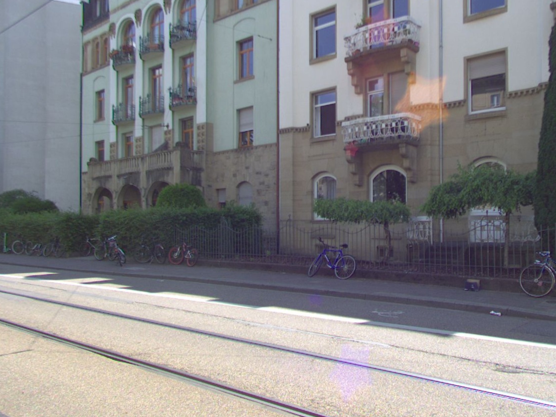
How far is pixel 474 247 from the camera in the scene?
14.1 m

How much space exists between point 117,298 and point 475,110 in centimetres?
1583

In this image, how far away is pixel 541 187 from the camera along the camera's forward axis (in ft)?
34.4

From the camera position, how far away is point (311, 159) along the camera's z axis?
73.8 feet

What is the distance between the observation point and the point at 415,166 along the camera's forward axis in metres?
18.3

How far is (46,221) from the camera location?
87.0 ft

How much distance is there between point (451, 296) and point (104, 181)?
25.4m

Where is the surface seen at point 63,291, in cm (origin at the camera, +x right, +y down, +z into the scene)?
(-503, 192, 1240)

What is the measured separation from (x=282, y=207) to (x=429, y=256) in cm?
979

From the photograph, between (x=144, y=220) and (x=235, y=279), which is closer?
(x=235, y=279)

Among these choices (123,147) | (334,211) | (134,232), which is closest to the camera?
(334,211)

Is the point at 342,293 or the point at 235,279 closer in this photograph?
the point at 342,293

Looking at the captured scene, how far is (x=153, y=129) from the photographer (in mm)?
31117

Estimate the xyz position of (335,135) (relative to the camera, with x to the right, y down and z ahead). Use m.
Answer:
(3.09, -3.79, 26.46)

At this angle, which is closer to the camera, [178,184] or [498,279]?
[498,279]

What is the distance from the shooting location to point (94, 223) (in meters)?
26.1

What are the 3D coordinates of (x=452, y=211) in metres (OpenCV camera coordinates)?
(4.81, 0.08, 13.36)

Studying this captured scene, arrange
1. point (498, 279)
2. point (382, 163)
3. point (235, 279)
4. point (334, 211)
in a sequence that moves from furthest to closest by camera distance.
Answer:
point (382, 163)
point (334, 211)
point (235, 279)
point (498, 279)

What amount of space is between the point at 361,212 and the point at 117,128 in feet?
76.1

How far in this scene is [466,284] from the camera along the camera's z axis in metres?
11.0

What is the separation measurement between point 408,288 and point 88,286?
26.6ft

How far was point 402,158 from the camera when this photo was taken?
18.1m

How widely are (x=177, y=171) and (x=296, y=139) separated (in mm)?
6730
